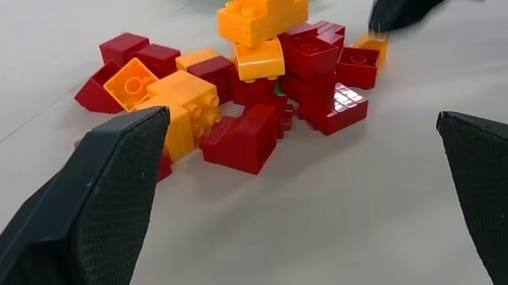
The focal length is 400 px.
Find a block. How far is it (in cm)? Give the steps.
Pixel: (120, 50)
Edges: (103, 59), (147, 37)
Size in pixels = √((147 − 103)² + (59 − 37)²) = 49 px
Physical size ≈ 3.7 cm
Depth = focal length × physical size ÷ size in pixels = 400 × 3.7 ÷ 49 = 30.2 cm
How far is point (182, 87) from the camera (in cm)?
24.5
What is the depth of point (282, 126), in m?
0.26
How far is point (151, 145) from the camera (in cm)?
8.9
